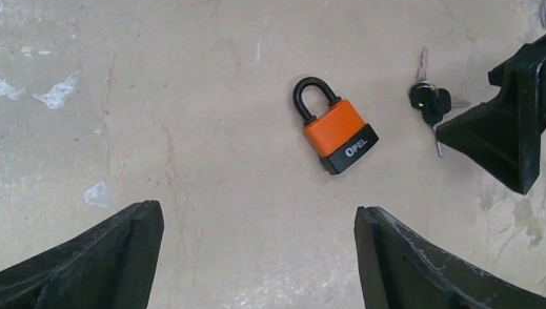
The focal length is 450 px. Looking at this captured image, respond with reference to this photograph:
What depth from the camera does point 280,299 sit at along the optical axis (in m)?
0.339

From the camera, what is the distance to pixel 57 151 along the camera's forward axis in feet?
0.953

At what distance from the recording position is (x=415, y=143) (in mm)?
383

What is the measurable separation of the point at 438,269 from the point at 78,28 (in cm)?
28.2

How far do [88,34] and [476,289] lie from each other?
28.9 centimetres

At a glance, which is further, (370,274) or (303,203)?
(303,203)

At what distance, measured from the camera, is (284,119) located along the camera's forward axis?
343 millimetres

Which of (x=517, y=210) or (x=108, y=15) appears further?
(x=517, y=210)

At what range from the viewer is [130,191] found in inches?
12.00

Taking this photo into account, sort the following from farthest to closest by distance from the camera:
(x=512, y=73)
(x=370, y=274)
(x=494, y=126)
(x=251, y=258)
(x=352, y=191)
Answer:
(x=352, y=191)
(x=251, y=258)
(x=494, y=126)
(x=512, y=73)
(x=370, y=274)

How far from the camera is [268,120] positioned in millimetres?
339

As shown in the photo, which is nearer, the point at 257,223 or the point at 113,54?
the point at 113,54

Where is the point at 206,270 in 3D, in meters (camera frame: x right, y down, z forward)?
(-0.046, 0.081, 0.321)

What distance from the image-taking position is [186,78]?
1.047 ft

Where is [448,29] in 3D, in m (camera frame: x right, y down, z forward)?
(0.158, -0.112, 0.400)

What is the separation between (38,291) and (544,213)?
1.534ft

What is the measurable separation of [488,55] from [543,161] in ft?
0.390

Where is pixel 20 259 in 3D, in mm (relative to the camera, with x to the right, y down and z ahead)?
(-156, 64, 282)

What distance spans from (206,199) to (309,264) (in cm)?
9.5

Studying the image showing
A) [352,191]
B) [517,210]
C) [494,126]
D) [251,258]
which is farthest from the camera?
[517,210]

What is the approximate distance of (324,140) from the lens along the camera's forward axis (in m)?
0.333

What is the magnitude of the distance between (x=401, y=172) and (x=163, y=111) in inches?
7.85

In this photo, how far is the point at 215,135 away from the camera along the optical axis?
1.067ft
